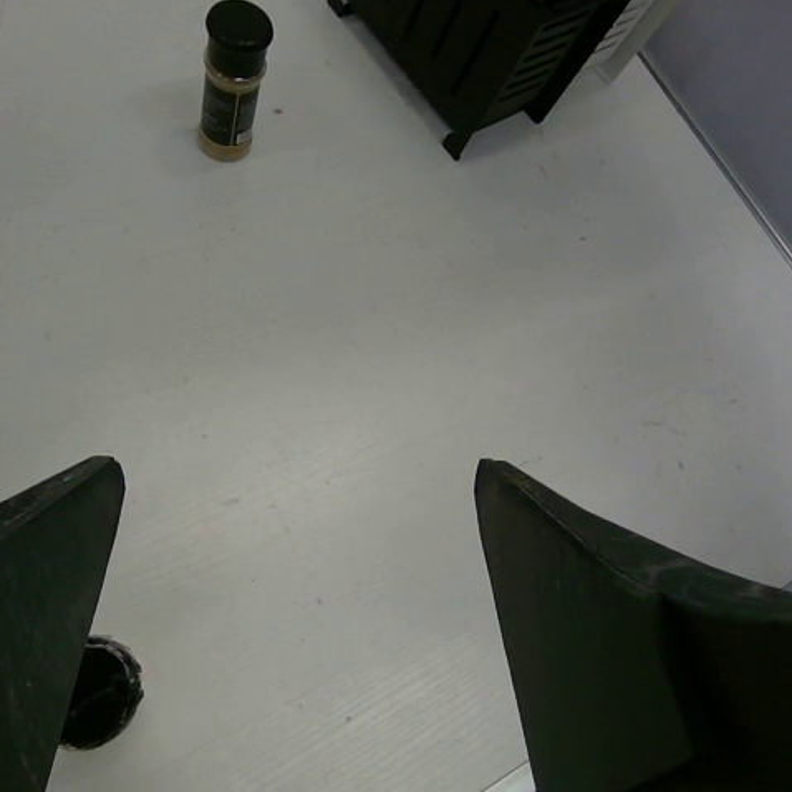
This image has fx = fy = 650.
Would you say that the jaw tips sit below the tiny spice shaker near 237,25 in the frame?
Yes.
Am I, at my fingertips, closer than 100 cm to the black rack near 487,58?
Yes.
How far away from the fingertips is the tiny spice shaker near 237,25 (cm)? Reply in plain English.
I'd put it at 34.6 cm.
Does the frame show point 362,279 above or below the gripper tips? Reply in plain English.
In the frame, point 362,279 is above the gripper tips.
